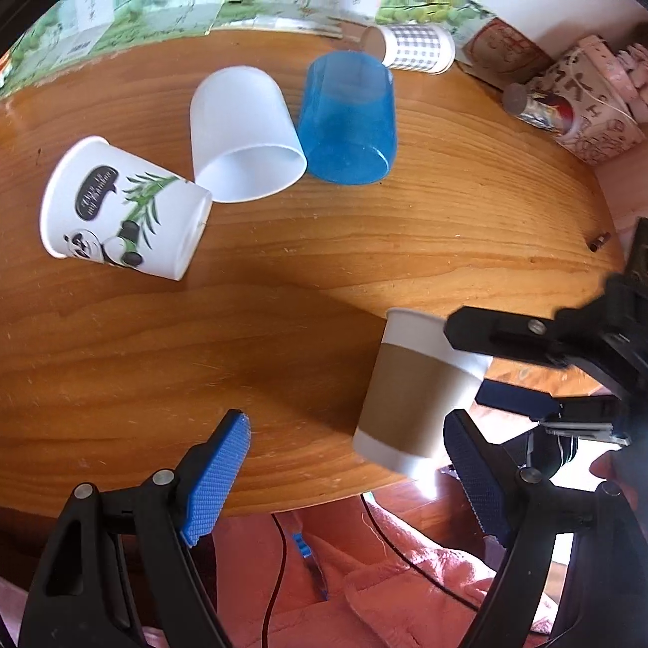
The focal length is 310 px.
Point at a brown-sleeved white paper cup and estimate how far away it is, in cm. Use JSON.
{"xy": [412, 393], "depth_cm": 14.0}
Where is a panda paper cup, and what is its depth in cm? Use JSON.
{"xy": [118, 210], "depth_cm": 10.3}
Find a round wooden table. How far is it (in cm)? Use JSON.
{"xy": [93, 349], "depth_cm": 14.1}
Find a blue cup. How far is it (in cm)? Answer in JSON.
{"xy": [348, 119], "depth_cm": 15.5}
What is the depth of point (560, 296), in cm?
28.6
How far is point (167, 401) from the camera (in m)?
0.15
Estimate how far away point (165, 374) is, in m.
0.16
